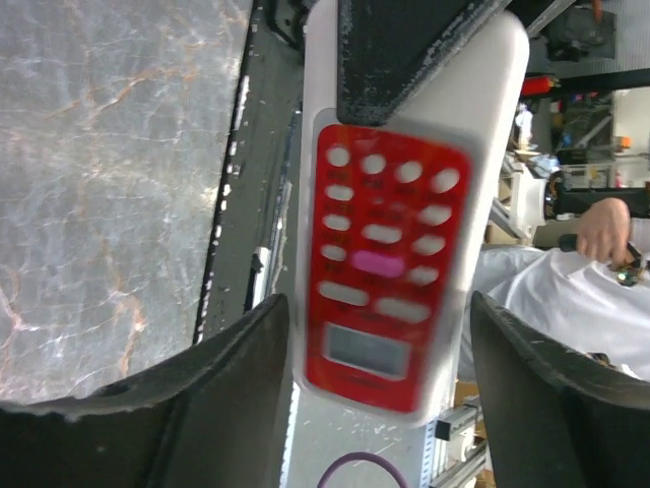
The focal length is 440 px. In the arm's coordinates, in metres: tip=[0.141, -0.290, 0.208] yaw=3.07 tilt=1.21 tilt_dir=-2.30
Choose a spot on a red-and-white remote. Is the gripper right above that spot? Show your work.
Red-and-white remote: at (399, 178)
Going straight down, the gripper lands at: (83, 270)
Error right in the image ≈ -0.028 m (measured parallel to the ground, though from here the point appears right of the landing spot)
Error up in the image ≈ 0.038 m
Image right, in the arm's axes = (cos(yaw), sin(yaw)) = (cos(3.07), sin(3.07)) = (-0.997, 0.072)
Image up, in the arm's axes = (-sin(yaw), cos(yaw)) = (-0.072, -0.997)
Move = error right × image right + error up × image up = -0.028 × (-0.997, 0.072) + 0.038 × (-0.072, -0.997) = (0.025, -0.040) m
New position = tip + move = (0.141, -0.290) + (0.025, -0.040) = (0.166, -0.330) m
Distance to move = √(0.025² + (-0.040)²) = 0.047 m
Lined up (within 0.02 m)? 0.047 ≥ 0.02, so no
